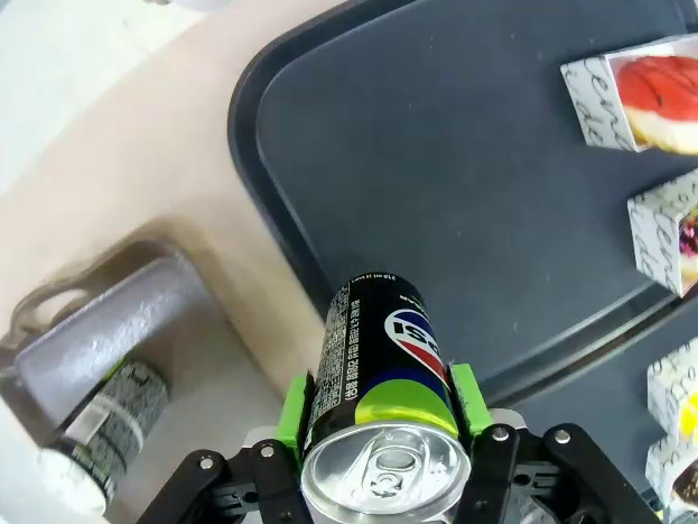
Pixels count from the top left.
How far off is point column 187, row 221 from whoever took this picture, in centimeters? Roughly 24cm.
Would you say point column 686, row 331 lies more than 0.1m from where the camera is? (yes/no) Yes.
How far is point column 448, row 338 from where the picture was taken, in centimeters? Roughly 26cm.
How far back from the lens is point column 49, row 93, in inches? Roughly 8in.
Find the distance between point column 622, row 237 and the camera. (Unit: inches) Roughly 9in.
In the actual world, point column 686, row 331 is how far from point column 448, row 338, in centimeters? Roughly 22cm.
